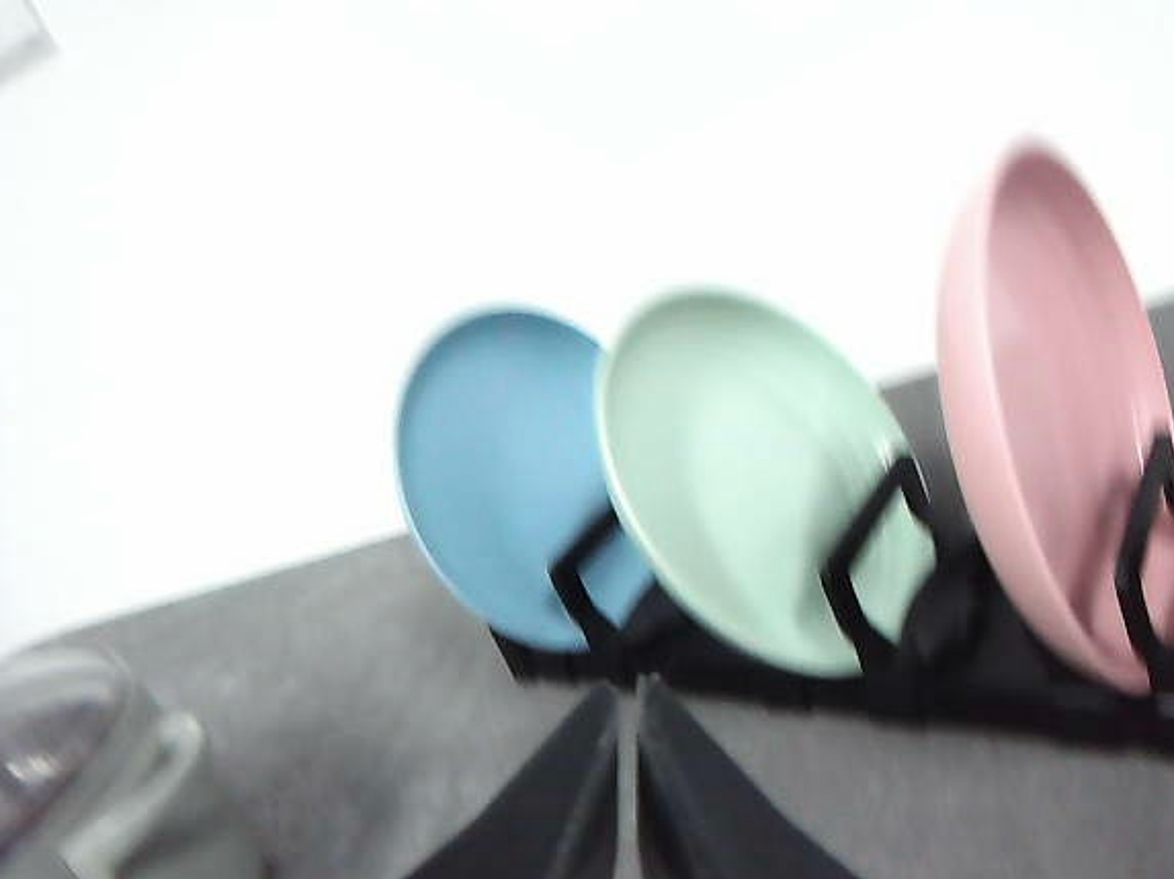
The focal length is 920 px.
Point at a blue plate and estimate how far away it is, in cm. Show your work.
Location: (498, 466)
Opposite edges: (502, 312), (502, 634)
Size in pixels = 634 - 312 = 322 px
Physical size ≈ 19.1 cm
Distance = focal length × physical size / size in pixels = 920 × 19.1 / 322 = 54.6 cm
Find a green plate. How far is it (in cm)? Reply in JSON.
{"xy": [744, 439], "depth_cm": 47.8}
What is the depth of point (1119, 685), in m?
0.326
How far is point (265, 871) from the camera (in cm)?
44.8
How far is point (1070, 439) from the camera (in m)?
0.386
